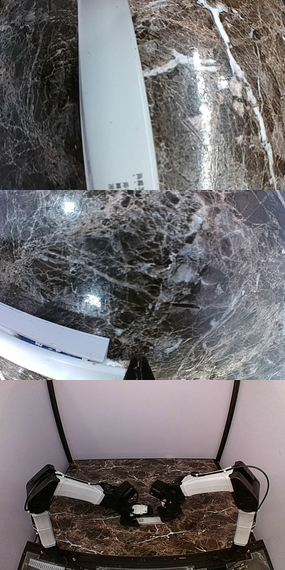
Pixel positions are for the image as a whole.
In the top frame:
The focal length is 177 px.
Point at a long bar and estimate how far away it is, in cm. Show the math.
Position in the image: (113, 108)
Opposite edges: (80, 123), (149, 115)
Span in pixels = √((149 - 80)² + (123 - 115)²) = 69 px
Real span ≈ 3.0 cm
Depth = focal length × real span / span in pixels = 177 × 3.0 / 69 = 7.7 cm
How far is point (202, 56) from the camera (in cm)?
10.1
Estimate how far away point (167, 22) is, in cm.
10.4
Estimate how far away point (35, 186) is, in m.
0.103
